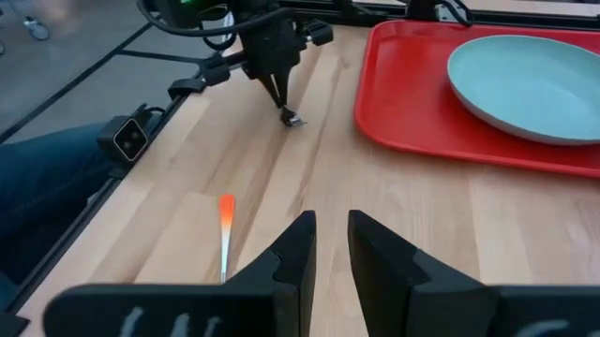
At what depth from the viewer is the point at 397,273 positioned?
0.064m

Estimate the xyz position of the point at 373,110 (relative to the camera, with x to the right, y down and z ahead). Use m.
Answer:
(0.106, -0.087, 0.438)

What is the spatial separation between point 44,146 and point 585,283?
971 millimetres

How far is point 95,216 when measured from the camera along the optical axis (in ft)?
1.113

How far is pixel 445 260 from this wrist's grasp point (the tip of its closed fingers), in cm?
23.9

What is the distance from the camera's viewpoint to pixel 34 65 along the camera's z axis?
6.363ft

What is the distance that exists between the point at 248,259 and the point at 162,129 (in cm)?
24.2

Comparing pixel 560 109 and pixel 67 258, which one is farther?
pixel 560 109

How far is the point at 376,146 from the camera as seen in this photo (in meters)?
0.397

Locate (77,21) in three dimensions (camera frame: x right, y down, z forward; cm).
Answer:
(-176.9, -119.1, 238.5)

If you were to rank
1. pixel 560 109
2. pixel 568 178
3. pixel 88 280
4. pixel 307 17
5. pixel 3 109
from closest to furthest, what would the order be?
pixel 88 280
pixel 568 178
pixel 560 109
pixel 307 17
pixel 3 109

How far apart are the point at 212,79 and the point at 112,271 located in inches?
9.28

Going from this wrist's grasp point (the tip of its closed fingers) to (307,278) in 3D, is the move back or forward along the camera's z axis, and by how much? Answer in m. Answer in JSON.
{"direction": "back", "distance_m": 0.039}

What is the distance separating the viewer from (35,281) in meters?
0.293

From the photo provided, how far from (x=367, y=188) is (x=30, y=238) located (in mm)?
774

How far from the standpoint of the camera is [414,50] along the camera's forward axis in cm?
54.3

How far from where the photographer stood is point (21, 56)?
2.006 m

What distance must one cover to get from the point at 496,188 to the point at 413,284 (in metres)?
0.355

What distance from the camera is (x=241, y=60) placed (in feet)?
1.225

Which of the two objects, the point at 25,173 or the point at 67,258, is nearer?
the point at 67,258

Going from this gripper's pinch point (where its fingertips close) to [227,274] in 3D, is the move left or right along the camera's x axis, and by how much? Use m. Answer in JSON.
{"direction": "left", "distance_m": 0.081}

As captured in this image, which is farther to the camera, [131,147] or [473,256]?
[131,147]

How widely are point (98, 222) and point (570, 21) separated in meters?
0.835

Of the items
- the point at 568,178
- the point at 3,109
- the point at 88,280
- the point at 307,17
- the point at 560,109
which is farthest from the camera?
the point at 3,109

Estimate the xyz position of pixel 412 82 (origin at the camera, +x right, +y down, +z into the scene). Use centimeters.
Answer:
(17.9, -14.1, 48.2)

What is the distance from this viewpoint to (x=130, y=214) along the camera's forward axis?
34.0 cm

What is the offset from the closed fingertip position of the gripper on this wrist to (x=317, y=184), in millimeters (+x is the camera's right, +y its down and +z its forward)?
(9, -2, 251)
